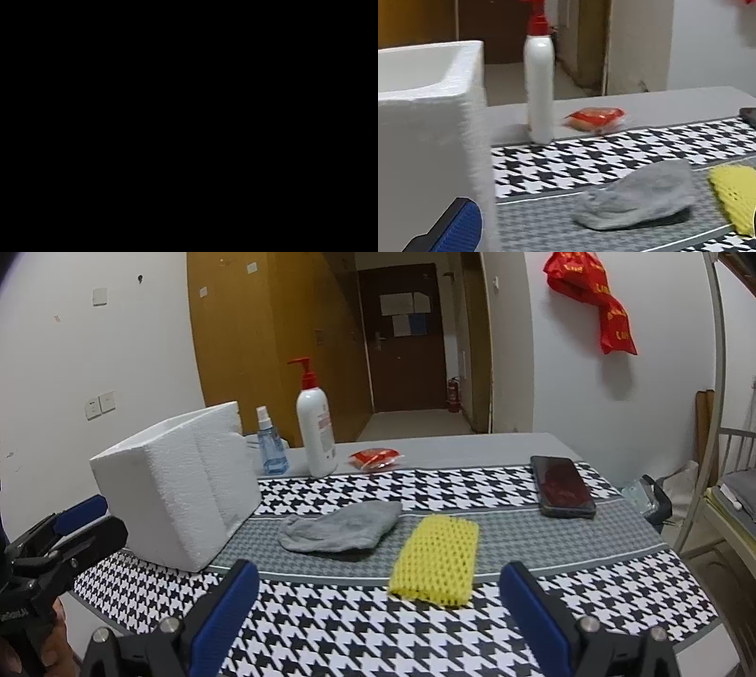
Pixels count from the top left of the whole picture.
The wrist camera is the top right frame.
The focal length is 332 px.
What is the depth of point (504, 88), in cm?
299.9
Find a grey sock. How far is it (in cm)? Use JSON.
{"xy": [639, 202], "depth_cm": 32.3}
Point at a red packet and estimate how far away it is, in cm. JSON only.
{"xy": [596, 119], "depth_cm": 49.3}
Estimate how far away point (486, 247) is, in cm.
19.1
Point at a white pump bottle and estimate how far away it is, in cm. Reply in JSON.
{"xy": [539, 79], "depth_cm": 41.8}
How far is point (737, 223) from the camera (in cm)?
29.4
